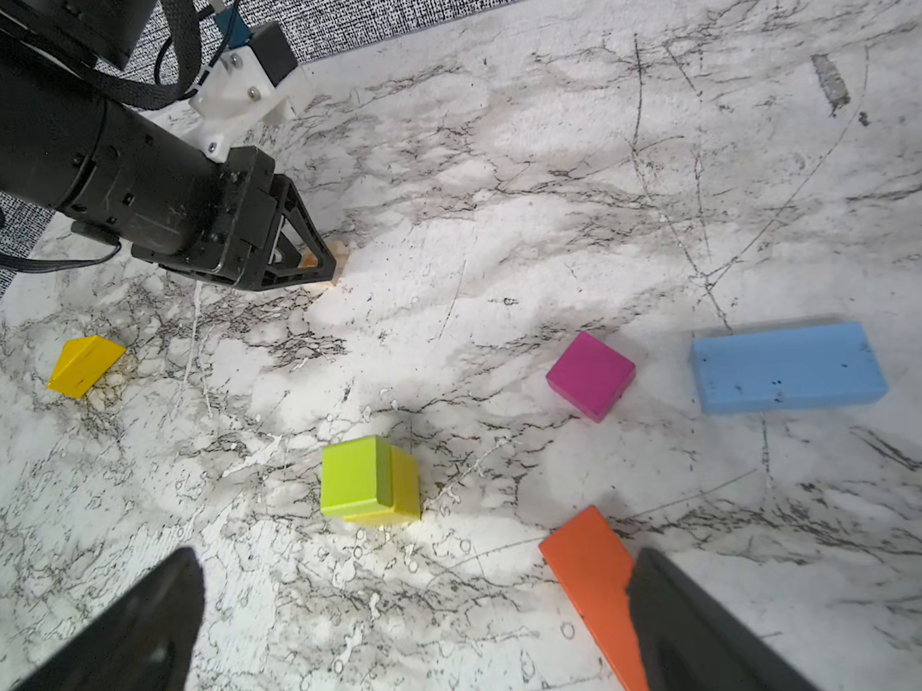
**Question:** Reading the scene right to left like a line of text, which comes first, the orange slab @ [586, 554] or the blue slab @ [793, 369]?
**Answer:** the blue slab

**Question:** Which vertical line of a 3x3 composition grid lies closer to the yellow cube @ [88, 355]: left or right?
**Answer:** left

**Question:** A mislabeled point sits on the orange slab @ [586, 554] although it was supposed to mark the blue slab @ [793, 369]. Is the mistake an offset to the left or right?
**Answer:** left

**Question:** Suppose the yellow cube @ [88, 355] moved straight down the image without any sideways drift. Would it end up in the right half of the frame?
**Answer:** no

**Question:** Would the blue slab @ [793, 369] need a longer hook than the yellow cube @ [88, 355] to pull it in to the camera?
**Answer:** no

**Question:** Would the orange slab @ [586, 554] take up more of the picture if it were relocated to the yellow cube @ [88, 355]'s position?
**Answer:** no

